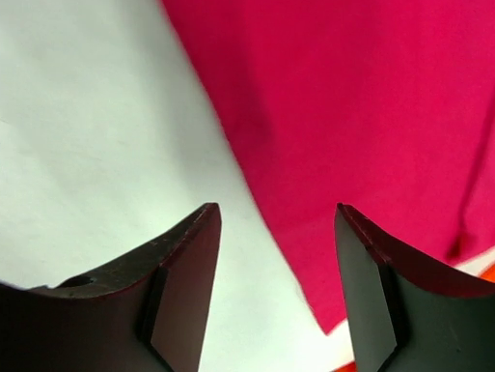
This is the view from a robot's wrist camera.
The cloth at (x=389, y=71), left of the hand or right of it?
right

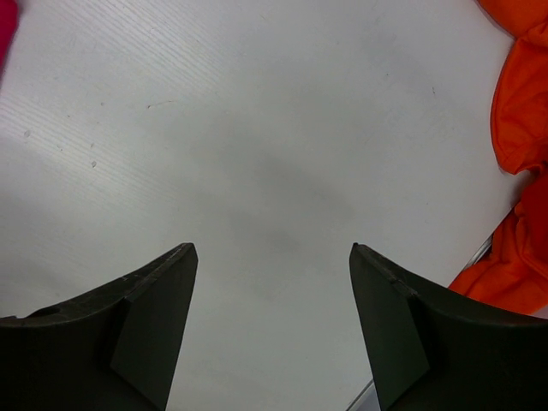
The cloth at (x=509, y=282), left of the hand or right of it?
right

